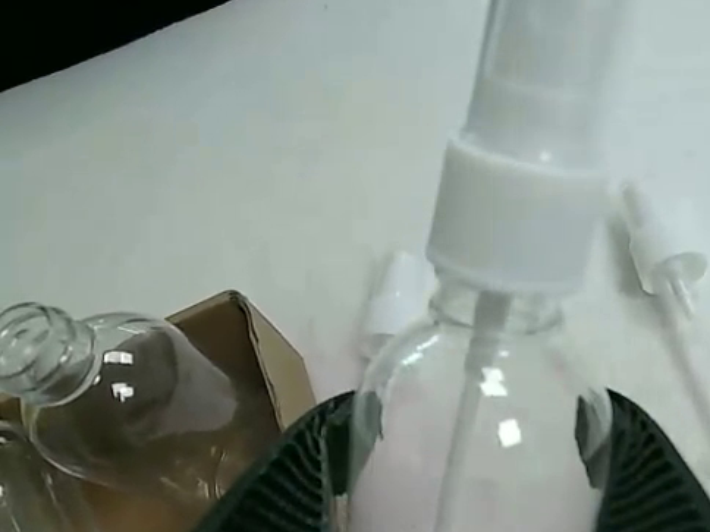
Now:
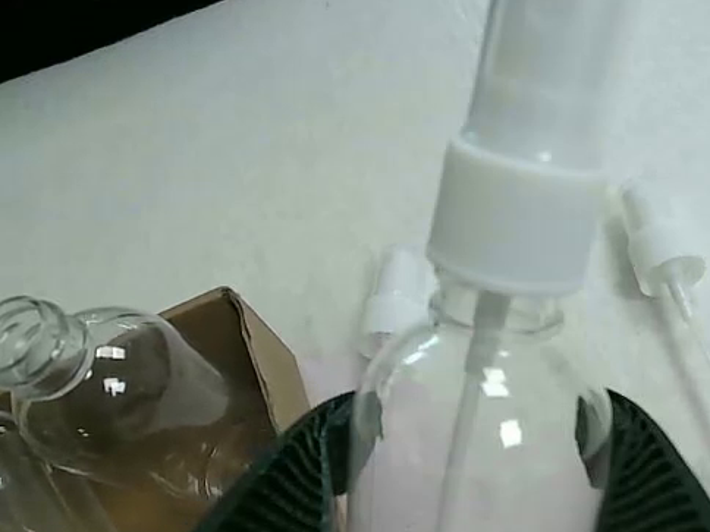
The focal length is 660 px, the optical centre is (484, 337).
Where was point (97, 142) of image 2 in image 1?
[97, 147]
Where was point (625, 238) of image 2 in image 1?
[627, 236]
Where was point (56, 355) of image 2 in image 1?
[64, 361]
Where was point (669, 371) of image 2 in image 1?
[671, 369]
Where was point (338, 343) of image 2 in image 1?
[341, 345]
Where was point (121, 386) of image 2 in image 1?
[129, 391]
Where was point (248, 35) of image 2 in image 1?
[246, 39]
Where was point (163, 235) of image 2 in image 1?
[165, 239]
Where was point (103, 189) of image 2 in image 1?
[104, 194]
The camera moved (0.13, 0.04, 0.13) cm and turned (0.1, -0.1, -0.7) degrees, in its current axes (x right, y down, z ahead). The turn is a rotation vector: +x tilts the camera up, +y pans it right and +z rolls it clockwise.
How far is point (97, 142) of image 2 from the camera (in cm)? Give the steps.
In image 1: (97, 147)
Lens distortion: small
Without the rotation = (97, 147) rotated by (-0.1, 0.1, 0.7) degrees = (101, 144)
Disparity in x = 101 - 97 = 4 px, too small to triangulate
Estimated depth ≈ 34.6 cm
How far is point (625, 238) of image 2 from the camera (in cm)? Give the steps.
In image 1: (627, 236)
Lens distortion: small
Without the rotation = (627, 236) rotated by (-0.1, 0.1, 0.7) degrees = (629, 239)
Disparity in x = 629 - 625 = 4 px, too small to triangulate
Estimated depth ≈ 26.3 cm
